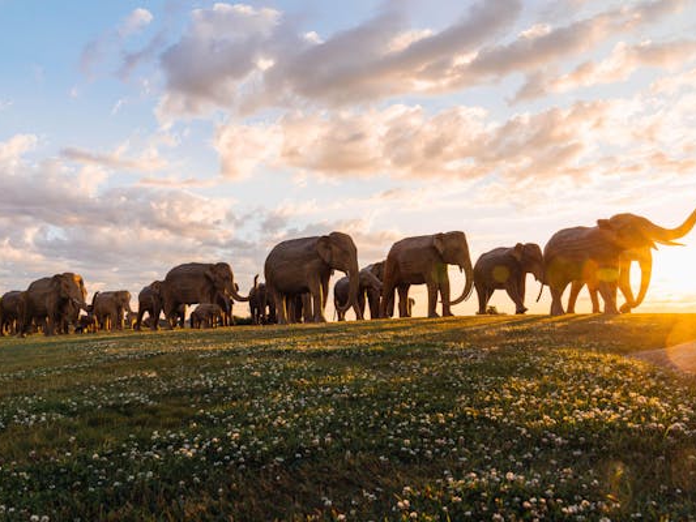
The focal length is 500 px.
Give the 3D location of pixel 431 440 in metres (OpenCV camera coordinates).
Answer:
(1.31, 2.81, 7.85)

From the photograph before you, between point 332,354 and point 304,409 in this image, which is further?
point 332,354

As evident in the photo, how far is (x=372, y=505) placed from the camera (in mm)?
5748

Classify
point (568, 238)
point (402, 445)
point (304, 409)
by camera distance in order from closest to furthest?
1. point (402, 445)
2. point (304, 409)
3. point (568, 238)

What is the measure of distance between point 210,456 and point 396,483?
2.99 m

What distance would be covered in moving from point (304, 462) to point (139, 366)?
1104cm

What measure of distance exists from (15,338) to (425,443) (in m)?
46.6

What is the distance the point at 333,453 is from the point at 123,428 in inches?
169

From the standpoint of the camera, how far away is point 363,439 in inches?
315

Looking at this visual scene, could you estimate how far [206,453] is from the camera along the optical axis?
7701 millimetres

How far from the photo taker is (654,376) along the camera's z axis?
1171cm

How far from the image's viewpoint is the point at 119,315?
6205cm

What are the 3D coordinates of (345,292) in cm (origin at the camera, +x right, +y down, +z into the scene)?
(-34, 410, 6365)

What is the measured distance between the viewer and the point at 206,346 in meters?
20.7

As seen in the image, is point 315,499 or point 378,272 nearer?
point 315,499

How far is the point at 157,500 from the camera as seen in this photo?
6.22 meters

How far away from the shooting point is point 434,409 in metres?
9.40

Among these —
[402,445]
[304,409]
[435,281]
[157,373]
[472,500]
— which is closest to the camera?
[472,500]

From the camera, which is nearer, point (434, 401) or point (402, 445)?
point (402, 445)

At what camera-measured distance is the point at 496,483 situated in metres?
5.87

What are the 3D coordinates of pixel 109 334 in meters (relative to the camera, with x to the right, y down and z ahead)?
(-18.94, 5.86, 39.48)

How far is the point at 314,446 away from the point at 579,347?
1205cm

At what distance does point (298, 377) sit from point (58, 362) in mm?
11709
